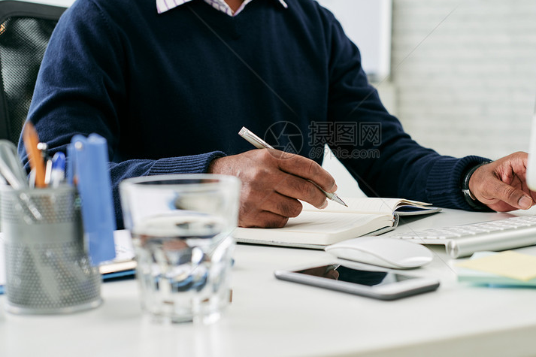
How wide should I open the fingers to get around the glass of water @ column 182, row 243 (m)? Use a full sentence. Width-wise, the glass of water @ column 182, row 243 comes in at 0.068 m.
Report the longest visible dimension of the smartphone @ column 361, row 280. Give it in m. Use a full sentence. The physical length of the smartphone @ column 361, row 280 comes to roughly 0.126 m.
Okay, the open notebook @ column 336, row 222 versus the blue sticky note @ column 513, row 282: which one's closer to the camera? Use a full sentence. From the camera's viewpoint, the closer of the open notebook @ column 336, row 222 and the blue sticky note @ column 513, row 282 is the blue sticky note.
